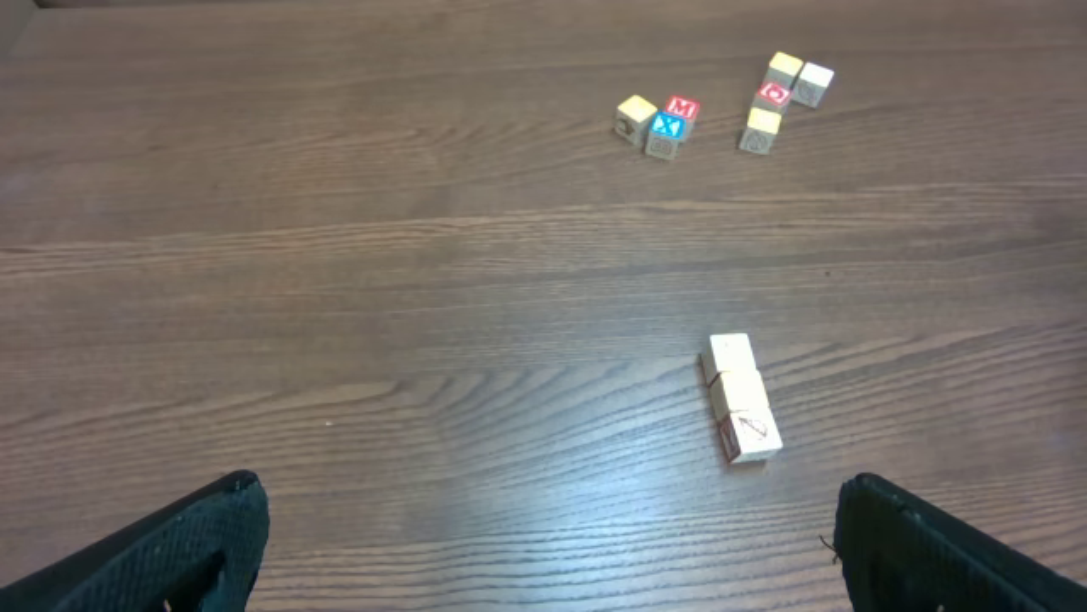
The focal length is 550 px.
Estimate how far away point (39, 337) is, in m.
0.442
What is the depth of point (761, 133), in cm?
54.1
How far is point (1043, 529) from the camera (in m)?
0.387
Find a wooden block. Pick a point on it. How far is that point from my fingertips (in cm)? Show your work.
Where the fingertips would meet: pixel (540, 502), depth ~ 9.5 cm
Wooden block: pixel (636, 111), depth ~ 54.5 cm
Ahead = object depth - fingertip depth = 54.5 - 9.5 = 45.0 cm
Right of the fingertips ~ 9.0 cm
Down from the fingertips ~ -22.7 cm
Straight-line distance = sqrt(ahead**2 + right**2 + down**2) = sqrt(45.0**2 + 9.0**2 + (-22.7)**2) = 51.2 cm
